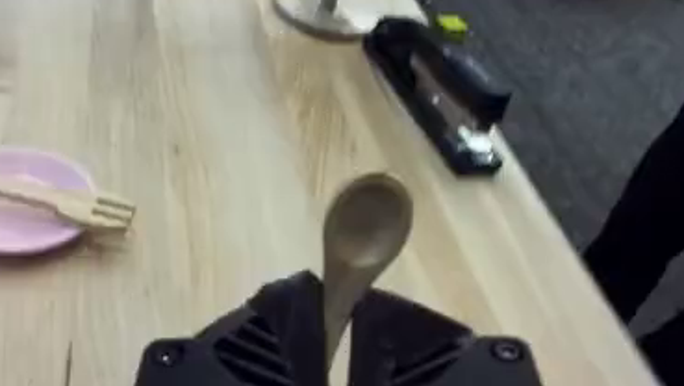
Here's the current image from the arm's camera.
| point x=631, y=123 depth value (metres) | 2.7 |
| point x=178, y=80 depth (from camera) (metres) | 0.5 |
| point x=510, y=21 z distance from camera (metres) | 3.2 |
| point x=271, y=240 range from camera (metres) | 0.4 |
